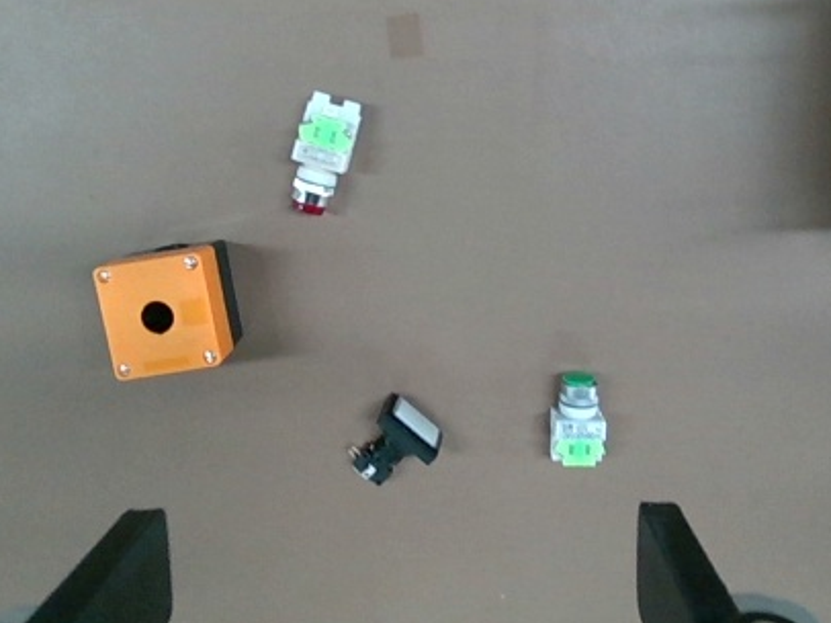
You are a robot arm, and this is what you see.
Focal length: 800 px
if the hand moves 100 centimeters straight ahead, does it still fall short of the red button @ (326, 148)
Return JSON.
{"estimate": false}
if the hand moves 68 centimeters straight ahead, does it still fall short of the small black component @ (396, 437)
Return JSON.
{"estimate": false}
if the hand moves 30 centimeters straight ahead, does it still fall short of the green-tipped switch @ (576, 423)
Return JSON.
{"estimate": true}
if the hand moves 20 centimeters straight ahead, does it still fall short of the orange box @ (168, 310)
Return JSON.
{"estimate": true}
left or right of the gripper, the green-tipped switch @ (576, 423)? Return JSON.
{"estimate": "right"}
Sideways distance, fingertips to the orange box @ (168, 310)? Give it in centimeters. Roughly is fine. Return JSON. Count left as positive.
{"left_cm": 18}
